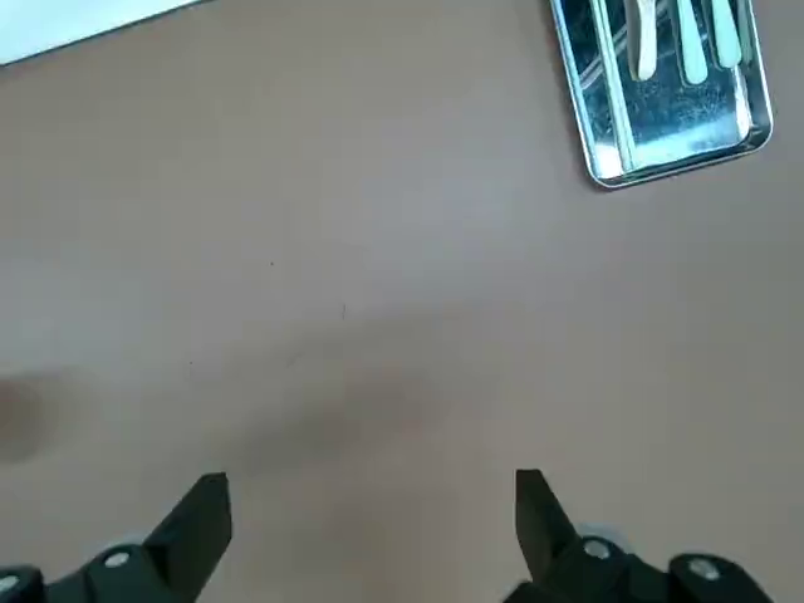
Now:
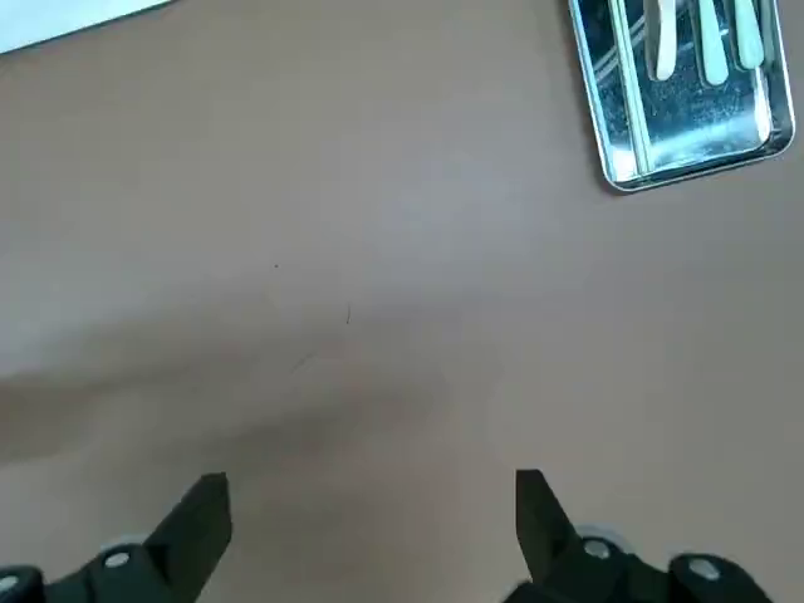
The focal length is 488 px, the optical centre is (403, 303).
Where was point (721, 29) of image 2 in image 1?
[700, 31]
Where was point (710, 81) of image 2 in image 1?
[690, 79]
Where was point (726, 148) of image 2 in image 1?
[708, 144]
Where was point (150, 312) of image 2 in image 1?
[152, 310]
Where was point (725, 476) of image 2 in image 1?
[713, 464]
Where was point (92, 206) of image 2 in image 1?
[96, 208]
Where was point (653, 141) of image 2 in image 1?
[637, 138]
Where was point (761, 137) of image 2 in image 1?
[742, 133]
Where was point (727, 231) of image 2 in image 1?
[711, 225]
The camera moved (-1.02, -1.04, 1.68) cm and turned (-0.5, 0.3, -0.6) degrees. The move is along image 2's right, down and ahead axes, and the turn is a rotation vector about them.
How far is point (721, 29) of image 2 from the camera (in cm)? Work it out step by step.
In image 1: (700, 31)
Lens distortion: small
With the camera's turn undone = (700, 31) rotated by (0.5, -0.3, 0.6) degrees = (701, 29)
Shift in x = 701 - 721 = -20 px
Pixels from centre = 701 - 403 = 298 px
Depth = (focal length * move right - pixels from centre * move ahead) / shift = (488 * (-1.02) - 298 * 1.68) / (-20) = (-497.76 - 500.64) / (-20) = -998.4 / (-20) = 49.9 cm
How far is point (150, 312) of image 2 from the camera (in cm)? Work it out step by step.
In image 1: (152, 310)
Lens distortion: small
With the camera's turn undone = (152, 310) rotated by (0.5, -0.3, 0.6) degrees = (149, 303)
Shift in y = 303 - 312 = -9 px, too small to triangulate
Depth by eye ≈ 54.0 cm
